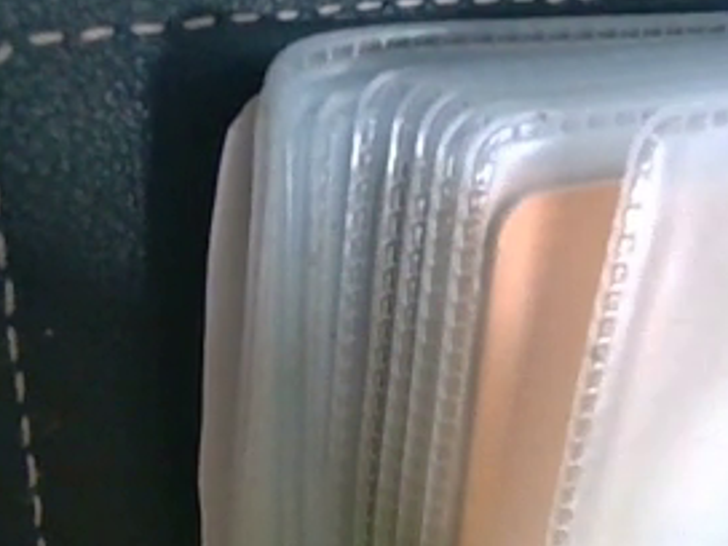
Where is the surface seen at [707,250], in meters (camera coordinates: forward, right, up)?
(0.074, 0.024, 0.002)

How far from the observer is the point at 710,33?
79 millimetres

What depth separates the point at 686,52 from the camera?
74mm

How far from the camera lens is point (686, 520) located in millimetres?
90

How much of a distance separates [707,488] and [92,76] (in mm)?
60

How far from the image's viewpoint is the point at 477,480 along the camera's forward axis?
0.245 feet

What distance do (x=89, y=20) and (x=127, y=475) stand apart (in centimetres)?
3.3

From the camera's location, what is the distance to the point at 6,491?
7.4 centimetres

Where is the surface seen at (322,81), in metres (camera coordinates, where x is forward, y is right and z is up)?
(0.065, -0.002, 0.012)

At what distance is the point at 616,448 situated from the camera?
0.261 ft

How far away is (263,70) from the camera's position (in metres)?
0.068

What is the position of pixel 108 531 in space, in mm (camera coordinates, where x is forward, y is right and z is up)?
(79, -19, -19)

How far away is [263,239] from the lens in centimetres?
6.7

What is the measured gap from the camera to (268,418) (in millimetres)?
73

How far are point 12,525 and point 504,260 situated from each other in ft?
0.131

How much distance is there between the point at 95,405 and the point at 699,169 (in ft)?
0.146

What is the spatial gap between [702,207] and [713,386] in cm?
1.8
